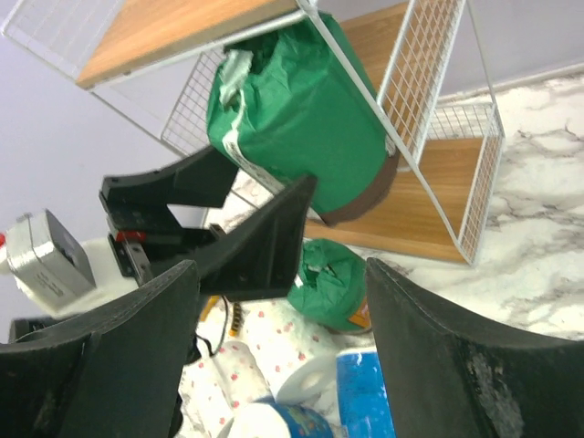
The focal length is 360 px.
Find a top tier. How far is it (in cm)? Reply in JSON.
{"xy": [151, 31], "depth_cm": 28.0}
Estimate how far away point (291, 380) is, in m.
0.452
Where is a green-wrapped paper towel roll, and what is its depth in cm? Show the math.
Pixel: (327, 294)
Opposite edges: (324, 325), (348, 249)
Size in pixels = sqrt((348 - 324)^2 + (325 - 249)^2) = 80 px
Actual size ≈ 10.0 cm
Distance from the camera = focal length * actual size / size in pixels = 360 * 10.0 / 80 = 45.0 cm
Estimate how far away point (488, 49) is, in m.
0.509
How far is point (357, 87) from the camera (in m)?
0.219
